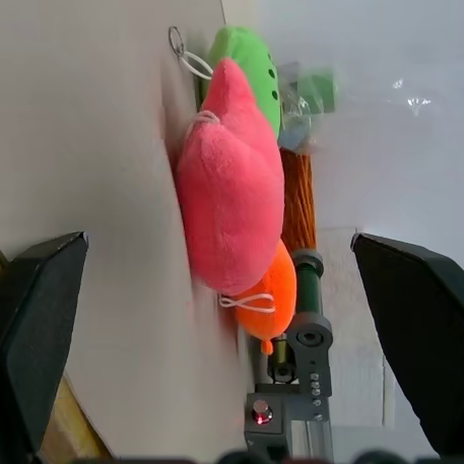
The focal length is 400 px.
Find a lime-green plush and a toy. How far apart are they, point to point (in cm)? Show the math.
Lime-green plush: pixel (238, 43), depth ≈ 23.4 cm
Toy: pixel (228, 172), depth ≈ 15.9 cm
Gap in the image plane ≈ 8.6 cm
Depth gap = 23.4 - 15.9 = 7.5 cm
Straight-line distance = √(gap in the image plane² + depth gap²) = √(8.6² + 7.5²) = 11.4 cm
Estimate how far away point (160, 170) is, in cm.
16.6
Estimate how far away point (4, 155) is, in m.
0.083
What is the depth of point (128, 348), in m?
0.120
